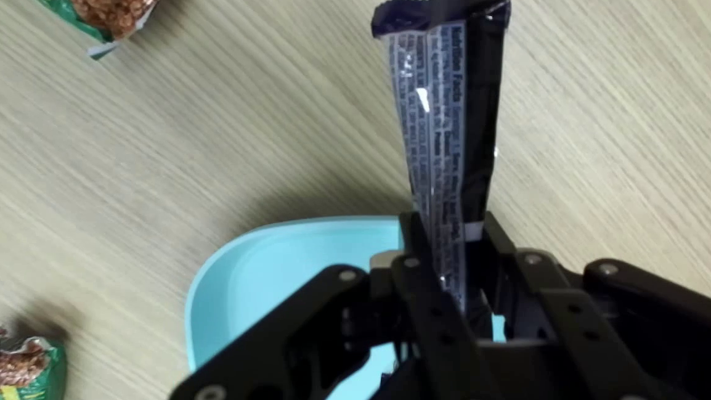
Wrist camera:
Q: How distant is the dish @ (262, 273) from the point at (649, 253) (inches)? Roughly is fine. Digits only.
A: 9
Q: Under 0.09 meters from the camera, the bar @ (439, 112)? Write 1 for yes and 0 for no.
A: 0
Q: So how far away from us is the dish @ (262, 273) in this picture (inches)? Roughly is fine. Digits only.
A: 11
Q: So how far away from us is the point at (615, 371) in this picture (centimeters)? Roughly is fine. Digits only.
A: 8
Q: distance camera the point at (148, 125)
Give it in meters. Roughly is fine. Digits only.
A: 0.25
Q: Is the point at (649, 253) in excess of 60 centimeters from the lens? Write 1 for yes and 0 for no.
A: 0
